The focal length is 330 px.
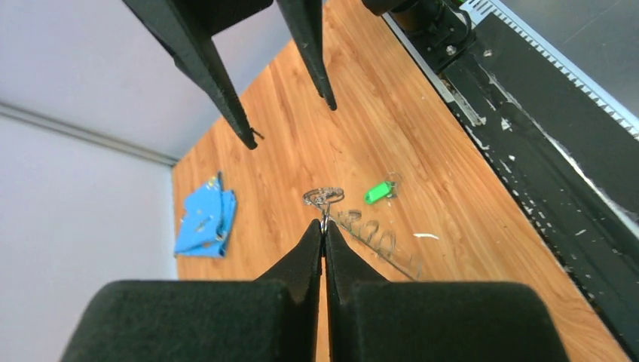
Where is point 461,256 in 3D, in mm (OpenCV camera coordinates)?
(163, 86, 388)

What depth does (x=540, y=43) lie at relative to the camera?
0.392 metres

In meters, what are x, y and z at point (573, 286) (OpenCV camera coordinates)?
(0.243, 0.100, 0.315)

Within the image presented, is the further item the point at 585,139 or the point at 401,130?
the point at 401,130

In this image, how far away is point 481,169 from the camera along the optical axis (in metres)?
0.398

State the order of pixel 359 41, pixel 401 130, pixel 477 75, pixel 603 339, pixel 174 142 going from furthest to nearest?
pixel 174 142, pixel 359 41, pixel 401 130, pixel 477 75, pixel 603 339

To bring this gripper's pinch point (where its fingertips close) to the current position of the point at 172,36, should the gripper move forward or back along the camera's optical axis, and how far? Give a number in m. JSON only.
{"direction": "back", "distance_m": 0.034}

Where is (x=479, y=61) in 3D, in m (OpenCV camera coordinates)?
(0.208, -0.165, 0.434)

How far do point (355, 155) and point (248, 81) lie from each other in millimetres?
467

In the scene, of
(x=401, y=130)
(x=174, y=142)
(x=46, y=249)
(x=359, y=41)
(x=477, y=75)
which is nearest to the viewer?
(x=477, y=75)

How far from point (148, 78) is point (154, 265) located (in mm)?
451

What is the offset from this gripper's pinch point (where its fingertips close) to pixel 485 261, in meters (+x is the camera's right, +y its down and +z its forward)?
(0.184, 0.070, 0.221)

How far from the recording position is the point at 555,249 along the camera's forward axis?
13.10 inches

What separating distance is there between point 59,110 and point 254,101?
18.61 inches

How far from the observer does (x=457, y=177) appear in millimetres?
416

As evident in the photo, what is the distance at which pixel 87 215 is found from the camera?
739 millimetres

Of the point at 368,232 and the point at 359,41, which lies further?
the point at 359,41

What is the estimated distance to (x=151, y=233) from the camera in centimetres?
82.8

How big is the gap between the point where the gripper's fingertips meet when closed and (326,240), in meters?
0.031

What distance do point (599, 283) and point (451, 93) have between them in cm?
28.1

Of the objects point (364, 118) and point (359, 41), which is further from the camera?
point (359, 41)

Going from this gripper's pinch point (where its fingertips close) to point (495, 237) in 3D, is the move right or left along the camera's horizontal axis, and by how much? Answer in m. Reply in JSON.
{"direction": "right", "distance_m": 0.195}

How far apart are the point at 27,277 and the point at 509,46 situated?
2.896 feet

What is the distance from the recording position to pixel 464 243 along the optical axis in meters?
0.389

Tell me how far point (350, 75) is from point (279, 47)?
305 mm

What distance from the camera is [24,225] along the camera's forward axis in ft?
2.097

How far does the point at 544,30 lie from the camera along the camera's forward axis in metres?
0.392
